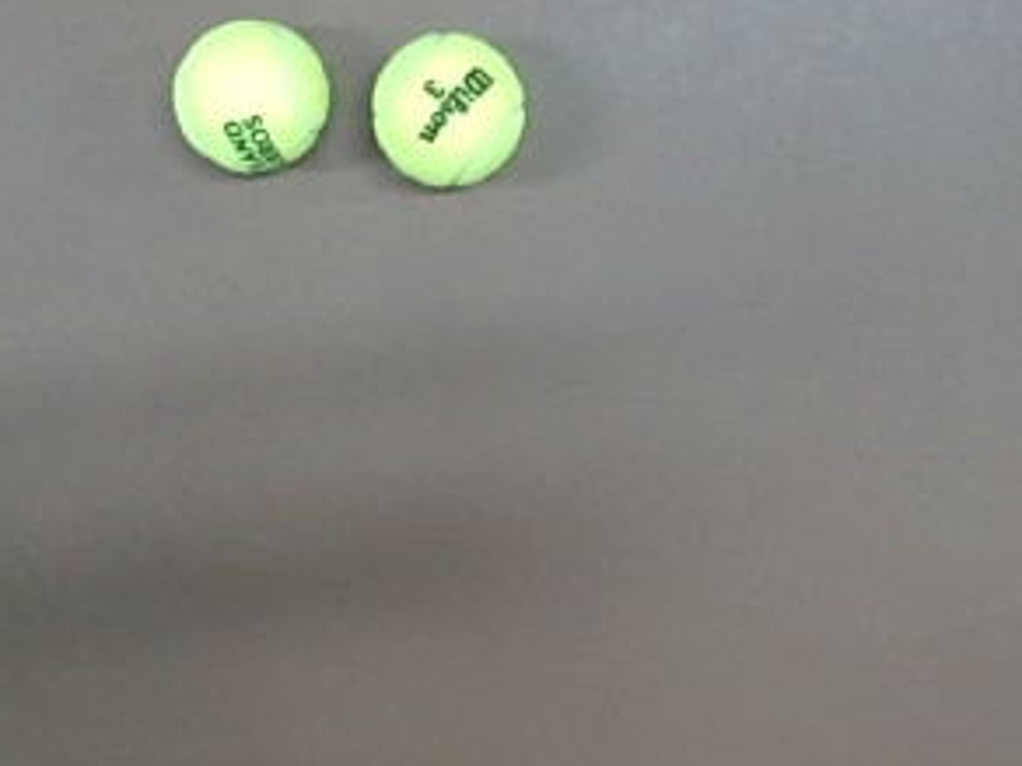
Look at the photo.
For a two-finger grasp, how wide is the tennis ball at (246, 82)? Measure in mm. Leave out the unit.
69
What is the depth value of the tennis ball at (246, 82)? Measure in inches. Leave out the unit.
22.9
